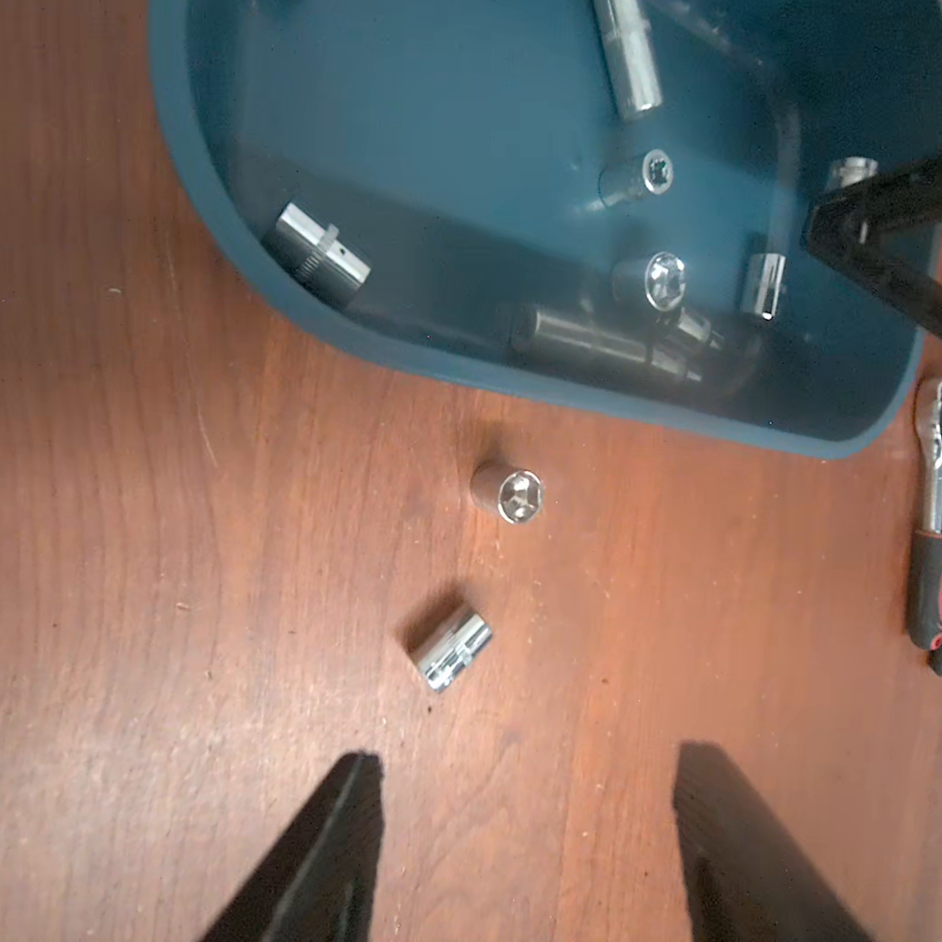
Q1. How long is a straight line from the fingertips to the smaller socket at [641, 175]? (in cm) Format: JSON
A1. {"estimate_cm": 17}

